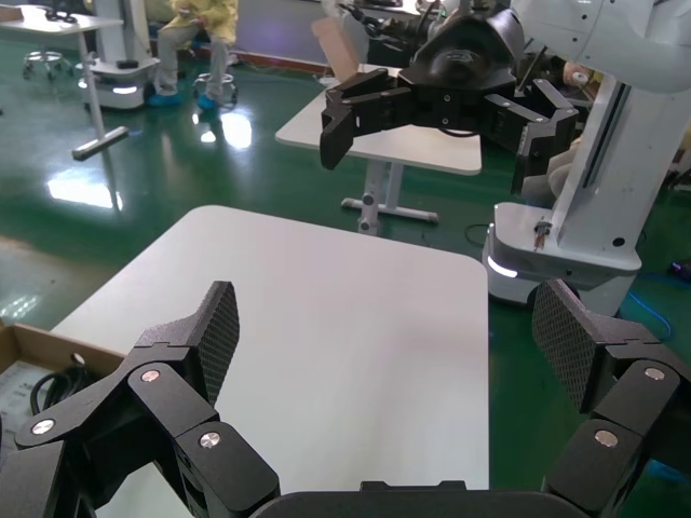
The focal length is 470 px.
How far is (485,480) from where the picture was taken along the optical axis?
49.8cm

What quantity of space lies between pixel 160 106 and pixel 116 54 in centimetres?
48.8

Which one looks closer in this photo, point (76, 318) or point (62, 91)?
point (76, 318)

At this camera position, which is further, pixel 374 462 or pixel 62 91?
pixel 62 91

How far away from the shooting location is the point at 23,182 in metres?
2.71

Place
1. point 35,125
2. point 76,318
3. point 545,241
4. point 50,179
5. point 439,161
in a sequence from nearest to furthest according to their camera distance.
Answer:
1. point 76,318
2. point 439,161
3. point 545,241
4. point 50,179
5. point 35,125

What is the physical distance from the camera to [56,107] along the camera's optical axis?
375.2 cm

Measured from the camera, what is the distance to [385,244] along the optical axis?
2.939 ft

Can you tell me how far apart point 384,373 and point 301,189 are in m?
2.40

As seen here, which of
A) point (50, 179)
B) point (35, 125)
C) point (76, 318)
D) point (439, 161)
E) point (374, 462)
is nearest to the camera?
point (374, 462)

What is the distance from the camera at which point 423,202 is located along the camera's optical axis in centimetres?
294.6

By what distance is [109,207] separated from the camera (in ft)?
8.36

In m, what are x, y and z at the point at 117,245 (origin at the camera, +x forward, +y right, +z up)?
(2.263, -1.095, 0.064)

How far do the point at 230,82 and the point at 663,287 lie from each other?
3.69 m

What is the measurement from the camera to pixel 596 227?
1851 millimetres

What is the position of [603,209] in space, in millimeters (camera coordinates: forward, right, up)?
(1803, 1000, 191)

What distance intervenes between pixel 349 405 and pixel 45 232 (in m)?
2.29

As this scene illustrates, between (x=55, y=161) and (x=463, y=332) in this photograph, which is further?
(x=55, y=161)

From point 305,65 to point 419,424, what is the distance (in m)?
5.29

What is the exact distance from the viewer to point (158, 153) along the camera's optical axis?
318.1 centimetres

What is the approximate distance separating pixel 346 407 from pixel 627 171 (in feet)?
5.27

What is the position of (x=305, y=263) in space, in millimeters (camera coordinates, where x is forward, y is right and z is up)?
(820, -70, -9)

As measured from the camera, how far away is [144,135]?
3422mm
